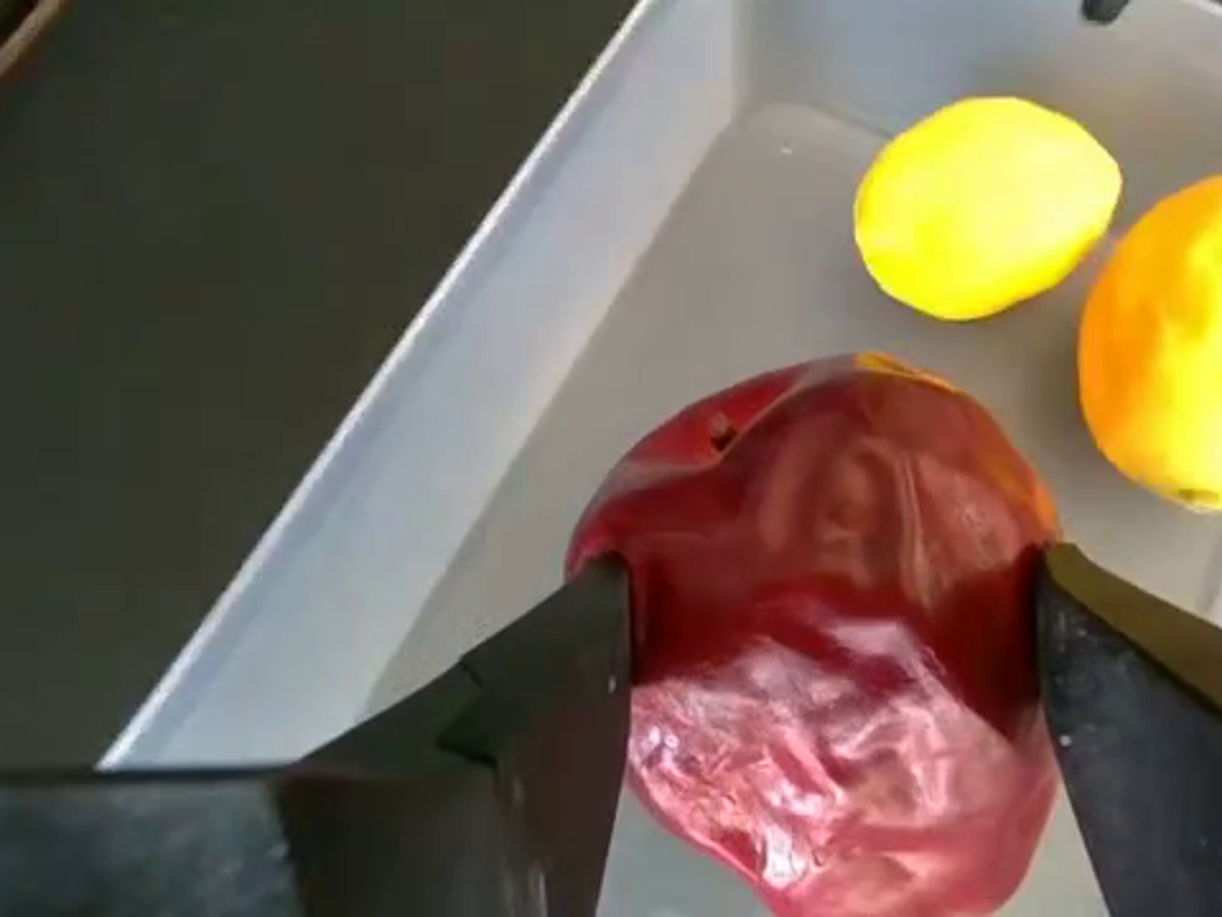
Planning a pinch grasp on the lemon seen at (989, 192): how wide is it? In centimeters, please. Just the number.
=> 5.7
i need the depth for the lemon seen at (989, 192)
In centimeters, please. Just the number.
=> 18.7
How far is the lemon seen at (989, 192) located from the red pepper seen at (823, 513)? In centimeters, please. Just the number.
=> 12.5
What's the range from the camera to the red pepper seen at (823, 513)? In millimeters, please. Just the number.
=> 93
